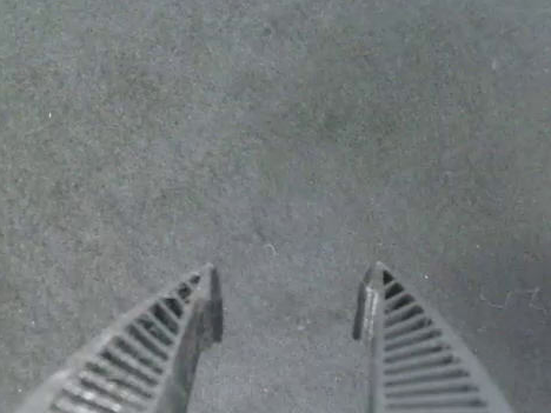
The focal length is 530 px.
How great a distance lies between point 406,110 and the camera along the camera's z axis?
0.646 feet

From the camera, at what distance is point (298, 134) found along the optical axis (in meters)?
0.201

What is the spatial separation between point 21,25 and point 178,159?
8.9 centimetres

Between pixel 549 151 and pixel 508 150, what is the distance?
1.3cm

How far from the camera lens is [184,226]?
0.205 meters

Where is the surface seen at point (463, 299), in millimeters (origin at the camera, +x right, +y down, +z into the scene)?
(65, 32, 190)

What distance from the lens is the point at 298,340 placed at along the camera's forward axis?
0.644ft

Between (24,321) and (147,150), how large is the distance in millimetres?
84

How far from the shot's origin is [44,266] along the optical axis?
0.210 metres

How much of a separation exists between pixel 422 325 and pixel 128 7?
171 millimetres

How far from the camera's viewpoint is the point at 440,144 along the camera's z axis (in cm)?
19.4

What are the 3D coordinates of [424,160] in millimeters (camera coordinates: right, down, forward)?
(53, -16, 195)

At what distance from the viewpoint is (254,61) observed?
0.674 ft

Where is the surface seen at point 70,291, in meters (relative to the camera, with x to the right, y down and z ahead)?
(-0.081, 0.033, 0.208)

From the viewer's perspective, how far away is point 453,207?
0.631 feet

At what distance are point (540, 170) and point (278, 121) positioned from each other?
0.093 meters

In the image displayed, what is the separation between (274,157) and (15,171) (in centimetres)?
10.6

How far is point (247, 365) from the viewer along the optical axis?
198 millimetres
